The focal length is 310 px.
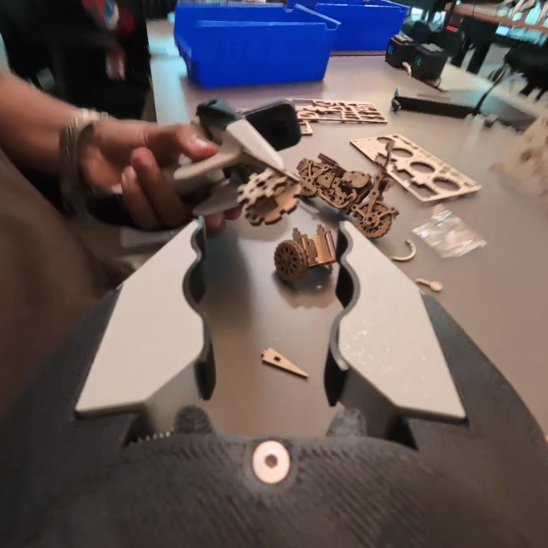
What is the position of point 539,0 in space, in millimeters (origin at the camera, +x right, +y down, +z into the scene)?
(1373, -1417, 1475)

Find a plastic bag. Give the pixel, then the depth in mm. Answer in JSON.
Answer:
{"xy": [447, 235], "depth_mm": 317}

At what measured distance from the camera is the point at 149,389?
67 millimetres

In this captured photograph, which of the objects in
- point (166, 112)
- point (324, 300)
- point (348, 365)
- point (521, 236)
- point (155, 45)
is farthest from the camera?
point (155, 45)

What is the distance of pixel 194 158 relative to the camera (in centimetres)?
20.1

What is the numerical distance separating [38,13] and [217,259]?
3.756 ft

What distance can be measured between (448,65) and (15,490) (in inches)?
41.60

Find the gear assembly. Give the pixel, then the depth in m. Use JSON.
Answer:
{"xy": [269, 197], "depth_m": 0.150}

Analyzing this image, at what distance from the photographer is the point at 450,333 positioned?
0.079 m

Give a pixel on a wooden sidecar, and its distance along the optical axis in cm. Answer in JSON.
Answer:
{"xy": [303, 255], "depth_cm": 24.8}

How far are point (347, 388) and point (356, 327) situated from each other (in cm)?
1.5

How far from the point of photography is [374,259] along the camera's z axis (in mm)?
104

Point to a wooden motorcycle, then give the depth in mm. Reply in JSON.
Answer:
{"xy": [347, 191], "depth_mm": 319}

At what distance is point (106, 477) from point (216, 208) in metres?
0.173

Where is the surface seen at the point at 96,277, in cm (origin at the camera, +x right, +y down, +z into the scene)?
(-13.6, 0.1, 23.9)

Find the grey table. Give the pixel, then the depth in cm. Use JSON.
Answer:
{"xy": [263, 318], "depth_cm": 24.4}

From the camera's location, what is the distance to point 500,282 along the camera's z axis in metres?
0.285

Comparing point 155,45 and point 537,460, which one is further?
point 155,45

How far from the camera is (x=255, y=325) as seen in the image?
240 mm

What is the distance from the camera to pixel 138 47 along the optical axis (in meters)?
0.936

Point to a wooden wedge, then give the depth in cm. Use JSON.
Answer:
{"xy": [283, 362], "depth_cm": 21.9}

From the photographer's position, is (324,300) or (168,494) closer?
(168,494)

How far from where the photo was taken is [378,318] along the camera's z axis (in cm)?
8.3
